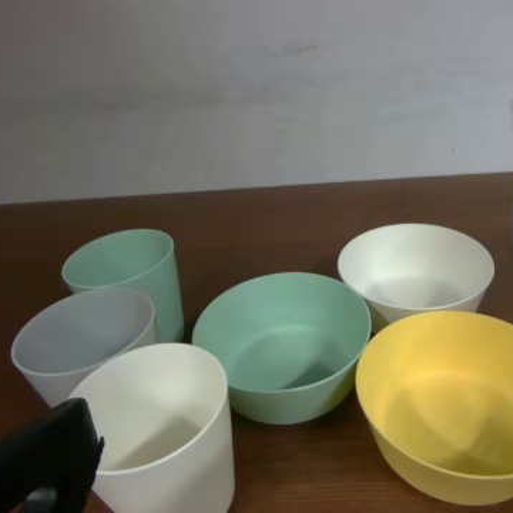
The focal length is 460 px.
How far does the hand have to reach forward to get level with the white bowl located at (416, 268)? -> 30.0 cm.
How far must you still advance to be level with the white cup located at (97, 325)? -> 17.8 cm.
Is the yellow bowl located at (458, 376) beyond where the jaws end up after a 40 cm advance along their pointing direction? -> No.
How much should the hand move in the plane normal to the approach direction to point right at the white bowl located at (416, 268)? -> 8.5 cm right; 12.0 cm down.
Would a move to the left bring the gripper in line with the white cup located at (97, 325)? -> Yes.
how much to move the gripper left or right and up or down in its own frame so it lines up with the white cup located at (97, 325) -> 14.5 cm left; 9.9 cm down.
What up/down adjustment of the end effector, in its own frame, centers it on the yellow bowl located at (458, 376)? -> 13.9 cm down.
